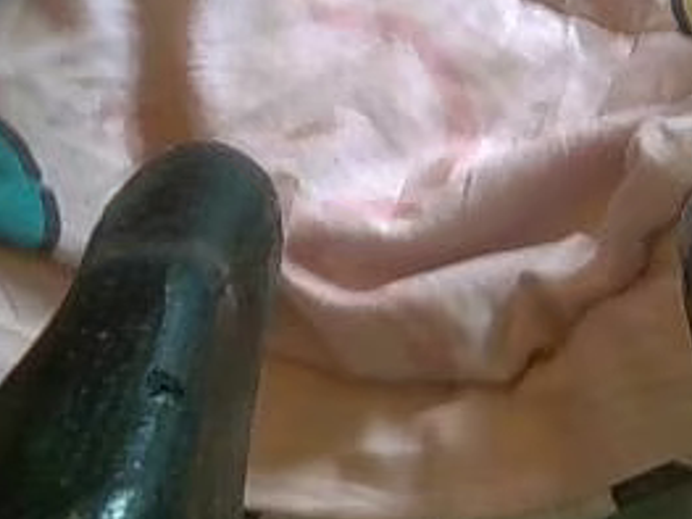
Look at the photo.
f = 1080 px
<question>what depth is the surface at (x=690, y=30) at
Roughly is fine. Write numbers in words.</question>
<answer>Thirty-four centimetres.</answer>
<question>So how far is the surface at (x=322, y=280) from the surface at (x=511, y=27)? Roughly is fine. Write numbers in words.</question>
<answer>Twelve centimetres.</answer>
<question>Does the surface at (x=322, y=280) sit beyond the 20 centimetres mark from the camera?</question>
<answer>Yes.</answer>
